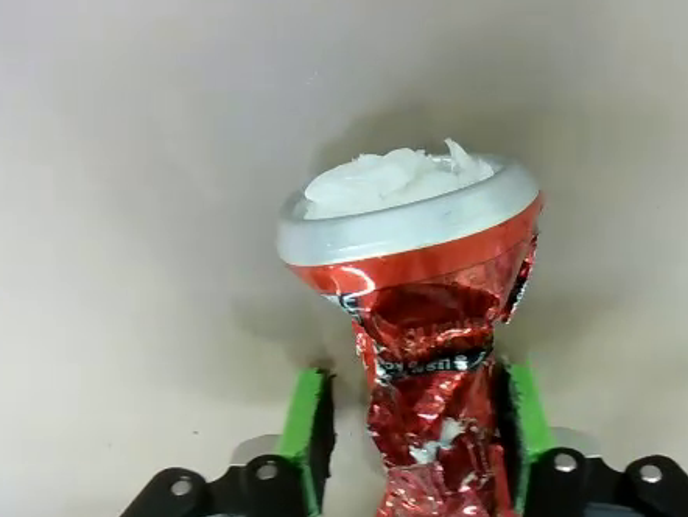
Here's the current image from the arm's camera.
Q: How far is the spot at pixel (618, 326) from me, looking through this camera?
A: I'd estimate 0.144 m.
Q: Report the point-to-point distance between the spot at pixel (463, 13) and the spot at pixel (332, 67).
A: Around 0.031 m, point to point.
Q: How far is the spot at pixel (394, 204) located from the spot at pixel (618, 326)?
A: Around 0.085 m, point to point.
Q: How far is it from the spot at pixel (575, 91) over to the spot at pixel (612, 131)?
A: Around 0.014 m.
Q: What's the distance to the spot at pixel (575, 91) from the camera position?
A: Depth: 0.117 m.
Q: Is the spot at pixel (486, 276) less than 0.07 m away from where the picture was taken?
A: No.
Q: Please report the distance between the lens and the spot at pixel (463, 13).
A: That's 0.111 m.
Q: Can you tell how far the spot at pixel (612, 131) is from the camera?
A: 0.120 m.
